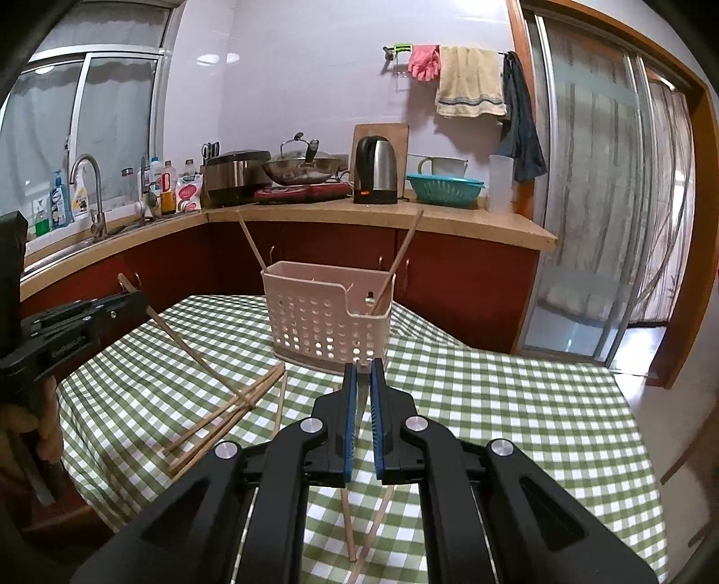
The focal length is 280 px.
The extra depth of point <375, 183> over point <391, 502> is 591 mm.
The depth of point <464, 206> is 915 mm.
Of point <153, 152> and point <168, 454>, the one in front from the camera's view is point <168, 454>.
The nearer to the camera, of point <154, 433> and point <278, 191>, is point <154, 433>.
